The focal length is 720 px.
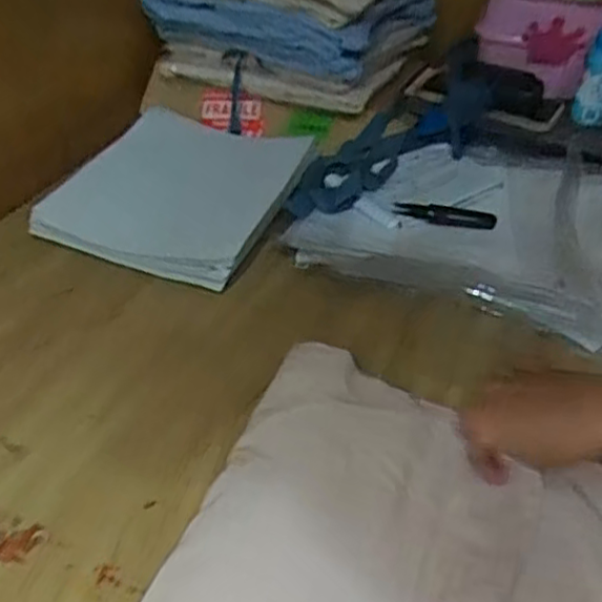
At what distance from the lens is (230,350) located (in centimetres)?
56.9

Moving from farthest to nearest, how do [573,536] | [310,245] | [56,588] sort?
1. [310,245]
2. [573,536]
3. [56,588]

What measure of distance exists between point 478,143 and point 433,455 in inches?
18.12

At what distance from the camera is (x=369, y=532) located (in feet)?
1.441

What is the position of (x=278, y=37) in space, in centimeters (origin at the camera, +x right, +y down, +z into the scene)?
(-2.4, -28.5, 78.3)

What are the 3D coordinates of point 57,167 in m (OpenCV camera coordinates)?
(-0.286, -0.157, 0.842)

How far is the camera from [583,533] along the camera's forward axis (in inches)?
18.80

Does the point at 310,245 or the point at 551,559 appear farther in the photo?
the point at 310,245

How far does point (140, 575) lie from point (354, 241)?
1.195 ft

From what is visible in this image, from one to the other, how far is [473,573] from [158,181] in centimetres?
56.9

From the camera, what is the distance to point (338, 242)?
674 mm

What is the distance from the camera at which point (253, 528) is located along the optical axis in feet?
1.356

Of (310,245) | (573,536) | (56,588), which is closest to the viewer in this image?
(56,588)

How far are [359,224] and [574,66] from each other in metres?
0.358

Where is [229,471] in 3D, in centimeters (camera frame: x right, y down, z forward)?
(-4.5, 10.7, 45.4)

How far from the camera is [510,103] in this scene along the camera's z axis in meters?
0.846

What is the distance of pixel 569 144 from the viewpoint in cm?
82.5

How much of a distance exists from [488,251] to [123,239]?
0.407 m

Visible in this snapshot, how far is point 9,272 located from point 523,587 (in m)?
0.489

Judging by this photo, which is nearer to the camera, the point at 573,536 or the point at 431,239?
the point at 573,536

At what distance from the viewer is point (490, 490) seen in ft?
1.616

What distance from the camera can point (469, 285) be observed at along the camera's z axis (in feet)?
2.060

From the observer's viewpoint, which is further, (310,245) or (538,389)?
(310,245)
